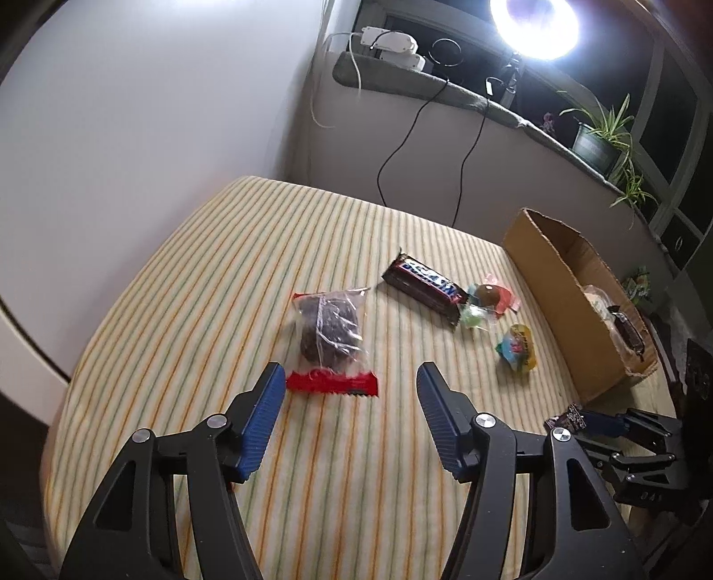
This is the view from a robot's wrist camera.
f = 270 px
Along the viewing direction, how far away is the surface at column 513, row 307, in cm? 25.0
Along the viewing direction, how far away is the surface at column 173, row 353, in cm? 14.1
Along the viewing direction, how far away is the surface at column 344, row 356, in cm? 14.2
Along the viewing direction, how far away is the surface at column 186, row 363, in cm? 14.0
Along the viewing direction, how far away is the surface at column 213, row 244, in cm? 21.1
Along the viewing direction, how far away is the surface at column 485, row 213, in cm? 61.2
